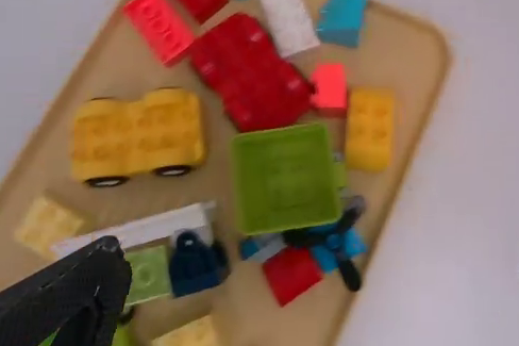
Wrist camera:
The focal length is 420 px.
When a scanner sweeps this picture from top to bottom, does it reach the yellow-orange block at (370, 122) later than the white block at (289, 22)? yes
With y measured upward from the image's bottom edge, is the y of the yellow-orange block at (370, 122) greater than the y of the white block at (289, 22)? no
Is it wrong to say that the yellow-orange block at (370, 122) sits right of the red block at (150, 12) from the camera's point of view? no
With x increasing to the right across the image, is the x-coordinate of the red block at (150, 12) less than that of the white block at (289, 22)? yes
